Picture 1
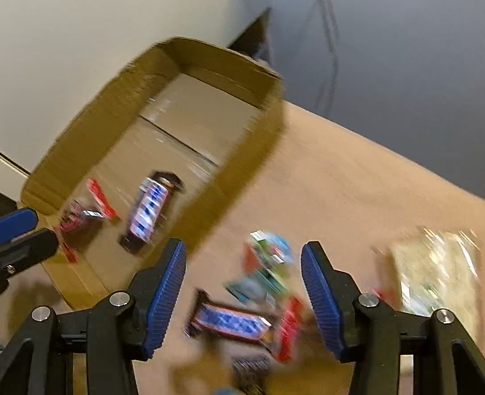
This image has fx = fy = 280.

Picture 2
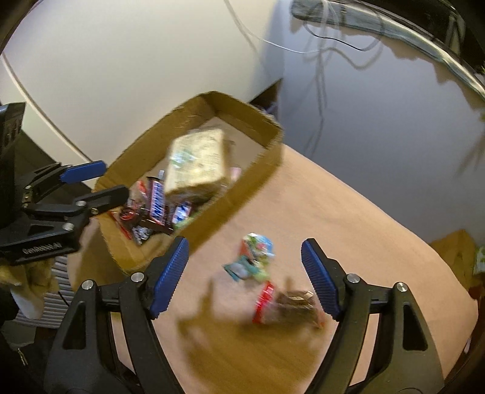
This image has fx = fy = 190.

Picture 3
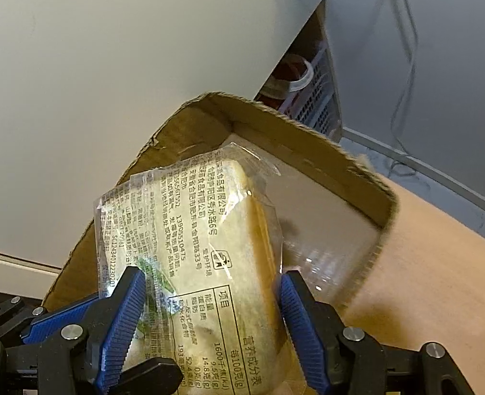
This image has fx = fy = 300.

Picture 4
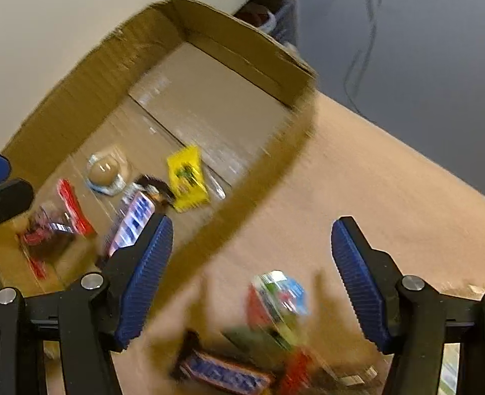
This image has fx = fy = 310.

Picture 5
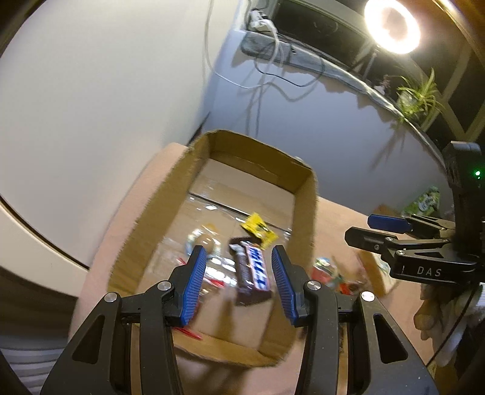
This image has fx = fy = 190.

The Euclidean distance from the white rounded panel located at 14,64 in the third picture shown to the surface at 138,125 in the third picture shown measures 15.5 centimetres.
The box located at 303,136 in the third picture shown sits 17.6 centimetres from the camera.
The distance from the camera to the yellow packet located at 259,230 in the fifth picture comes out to 23.9 centimetres.
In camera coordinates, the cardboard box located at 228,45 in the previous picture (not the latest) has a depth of 23.2 centimetres.
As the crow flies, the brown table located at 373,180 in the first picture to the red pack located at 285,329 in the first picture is 15.0 centimetres.
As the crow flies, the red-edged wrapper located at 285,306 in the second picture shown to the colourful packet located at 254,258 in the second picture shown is 6.4 centimetres.
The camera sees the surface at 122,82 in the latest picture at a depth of 14.0 centimetres.
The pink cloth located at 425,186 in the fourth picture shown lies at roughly 20.3 centimetres from the camera.
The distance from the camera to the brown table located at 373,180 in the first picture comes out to 23.2 centimetres.
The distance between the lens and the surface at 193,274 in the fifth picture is 8.6 centimetres.
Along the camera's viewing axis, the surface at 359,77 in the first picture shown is 60.7 centimetres out.
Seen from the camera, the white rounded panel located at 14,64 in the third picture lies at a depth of 16.8 centimetres.
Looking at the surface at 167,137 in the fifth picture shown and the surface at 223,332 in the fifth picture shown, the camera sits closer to the surface at 223,332 in the fifth picture shown.
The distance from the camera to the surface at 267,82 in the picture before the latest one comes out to 23.2 centimetres.
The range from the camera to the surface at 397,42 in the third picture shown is 46.0 centimetres.
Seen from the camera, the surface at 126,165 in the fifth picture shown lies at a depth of 22.5 centimetres.
